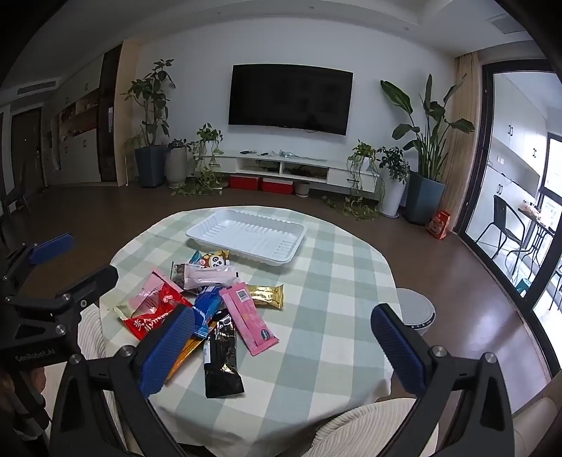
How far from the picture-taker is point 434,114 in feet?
5.047

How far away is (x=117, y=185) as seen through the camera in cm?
240.0

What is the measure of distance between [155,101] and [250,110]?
1.233 metres

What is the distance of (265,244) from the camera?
1.779ft

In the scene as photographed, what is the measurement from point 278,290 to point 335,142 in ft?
7.111

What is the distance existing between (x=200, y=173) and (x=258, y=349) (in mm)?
2251

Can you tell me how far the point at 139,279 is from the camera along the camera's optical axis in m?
0.374

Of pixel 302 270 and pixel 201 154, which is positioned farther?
pixel 201 154

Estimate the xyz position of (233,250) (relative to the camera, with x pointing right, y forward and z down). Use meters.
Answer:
(-0.105, 0.457, 0.012)

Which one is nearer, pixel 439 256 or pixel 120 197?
pixel 439 256

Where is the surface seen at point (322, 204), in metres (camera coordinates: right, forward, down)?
(0.420, 2.176, -0.415)

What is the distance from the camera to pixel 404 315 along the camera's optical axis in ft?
1.901

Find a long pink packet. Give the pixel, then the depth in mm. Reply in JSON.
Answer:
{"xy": [248, 317], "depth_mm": 312}

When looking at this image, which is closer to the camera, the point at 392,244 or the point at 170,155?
the point at 392,244

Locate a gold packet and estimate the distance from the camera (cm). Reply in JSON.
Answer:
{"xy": [264, 295], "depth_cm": 36.6}

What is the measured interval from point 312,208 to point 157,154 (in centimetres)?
192.9

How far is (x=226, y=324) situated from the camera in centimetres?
30.6

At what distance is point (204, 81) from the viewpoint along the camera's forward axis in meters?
1.879

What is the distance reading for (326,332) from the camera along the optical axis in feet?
1.069
